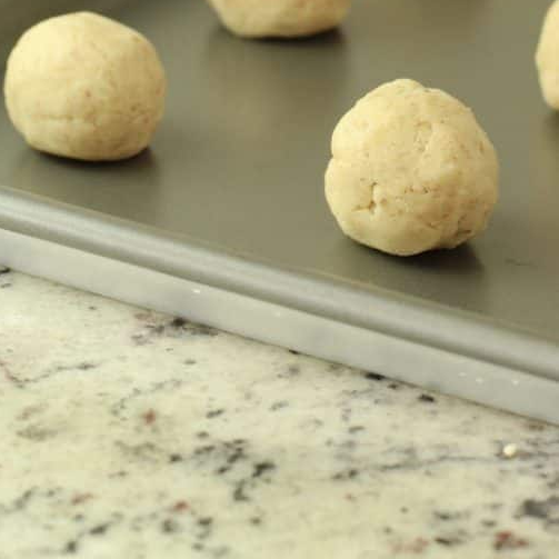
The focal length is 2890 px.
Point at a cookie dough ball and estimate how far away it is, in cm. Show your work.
Location: (411, 171)
Opposite edges: (342, 117), (483, 226)
Size in pixels = sqrt((483 - 342)^2 + (226 - 117)^2) = 178 px
Actual size ≈ 3.8 cm
Distance from the camera = focal length * actual size / size in pixels = 2890 * 3.8 / 178 = 61.7 cm
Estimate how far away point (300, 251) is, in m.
0.615
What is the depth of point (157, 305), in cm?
58.8
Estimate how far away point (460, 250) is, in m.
0.615
